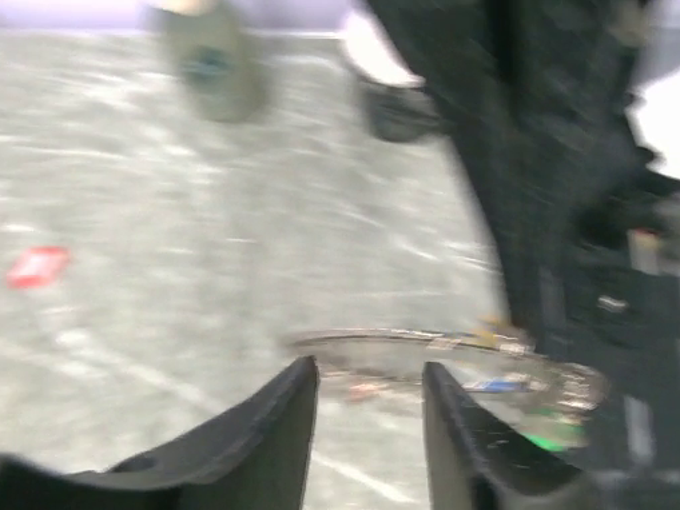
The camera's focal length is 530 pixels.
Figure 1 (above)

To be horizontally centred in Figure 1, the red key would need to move right.
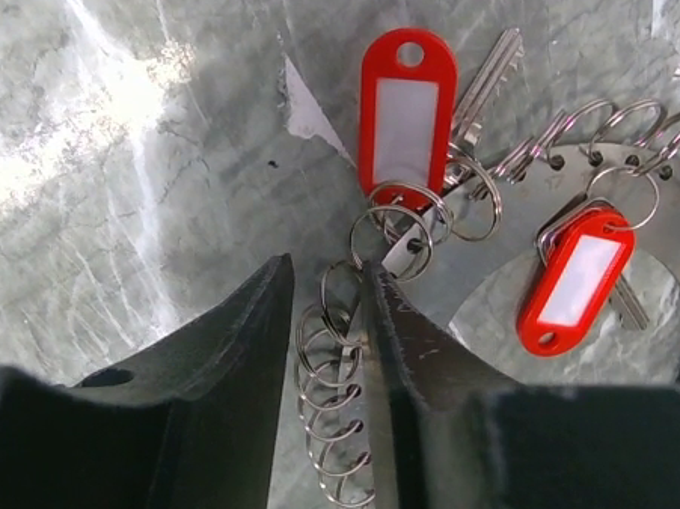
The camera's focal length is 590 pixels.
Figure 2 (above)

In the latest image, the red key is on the right.
